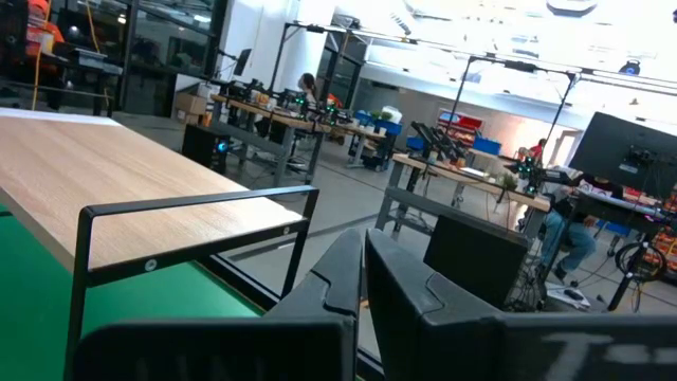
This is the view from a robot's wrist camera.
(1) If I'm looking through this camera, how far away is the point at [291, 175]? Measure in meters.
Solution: 3.78
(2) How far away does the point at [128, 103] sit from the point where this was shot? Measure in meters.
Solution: 4.40
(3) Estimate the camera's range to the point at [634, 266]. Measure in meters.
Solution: 2.53
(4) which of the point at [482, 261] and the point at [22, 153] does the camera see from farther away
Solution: point at [482, 261]
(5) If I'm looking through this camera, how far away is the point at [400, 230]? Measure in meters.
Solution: 3.36
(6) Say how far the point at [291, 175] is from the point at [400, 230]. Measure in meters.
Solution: 1.31
